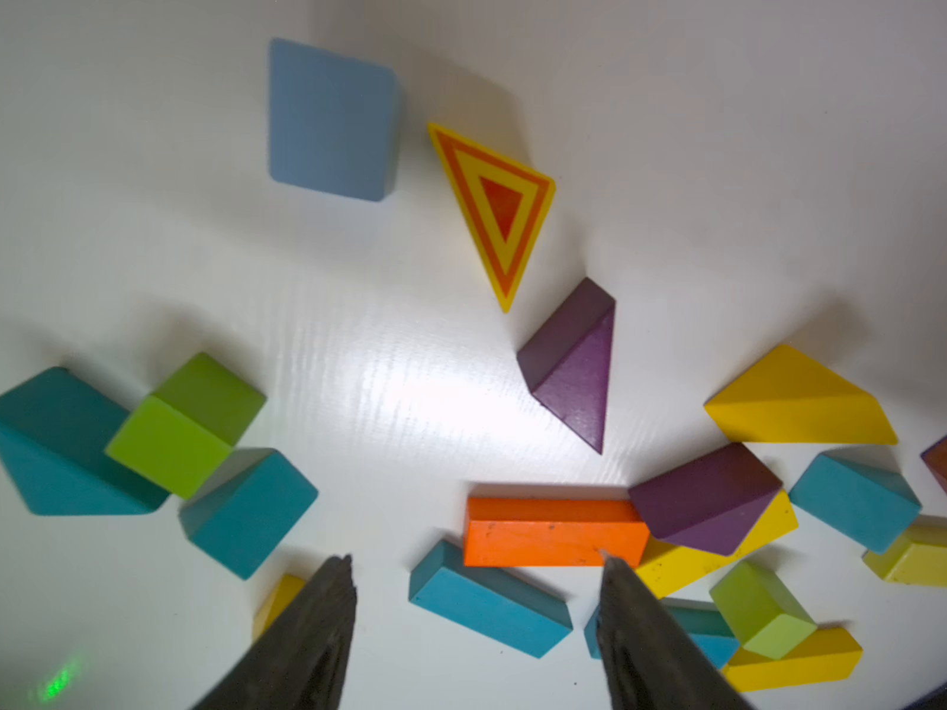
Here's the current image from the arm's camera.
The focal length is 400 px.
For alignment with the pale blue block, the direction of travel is left.
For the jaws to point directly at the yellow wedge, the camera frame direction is up.
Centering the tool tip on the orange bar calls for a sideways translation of 37 millimetres to the right.
